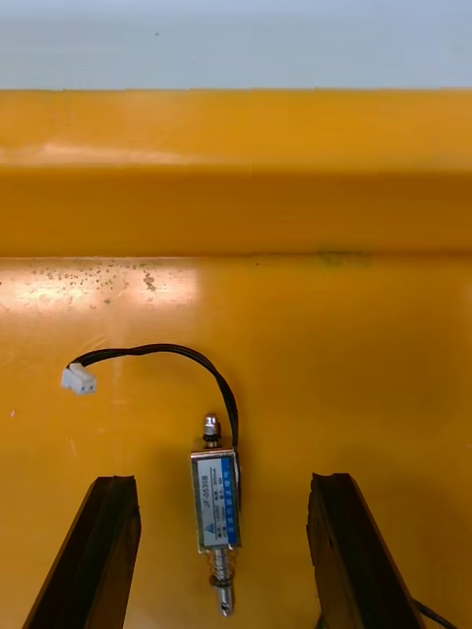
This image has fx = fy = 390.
### How far away does the surface at (55, 38) sit from the point where this was shot? A rough figure will do. Use a full sentence.
Seen from the camera, the surface at (55, 38) lies at a depth of 15 centimetres.

### How far does the surface at (282, 467) lie from the point of view of this shot? A rough figure will do. Use a full sentence.
Relative to the camera, the surface at (282, 467) sits at a depth of 13 centimetres.

### Distance between the surface at (288, 294) and the surface at (384, 353) please
A rough figure will do. Use a full sentence.
The distance from the surface at (288, 294) to the surface at (384, 353) is 4 centimetres.

### Work out how far the surface at (288, 294) is from the camera's viewpoint. A rough figure will do. Use a full sentence.
Looking through the camera, the surface at (288, 294) is about 13 centimetres away.

### Give the 3D distance separating the surface at (211, 562) and the surface at (297, 38). A rough figure will do. Use a full sentence.
The surface at (211, 562) and the surface at (297, 38) are 19 centimetres apart.

